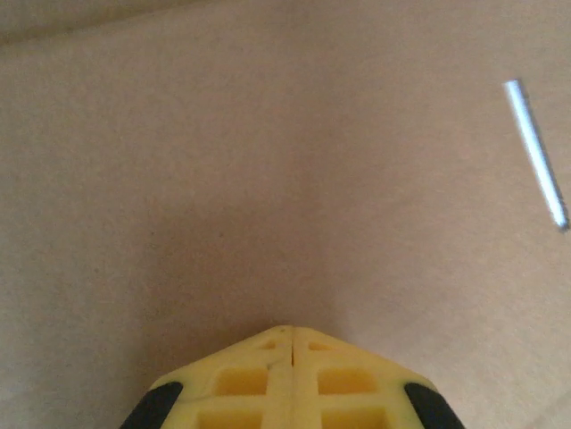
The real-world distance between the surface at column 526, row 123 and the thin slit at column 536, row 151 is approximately 0.01 meters.
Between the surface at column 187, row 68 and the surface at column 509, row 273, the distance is 0.13 meters.
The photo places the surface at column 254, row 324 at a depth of 0.10 meters.
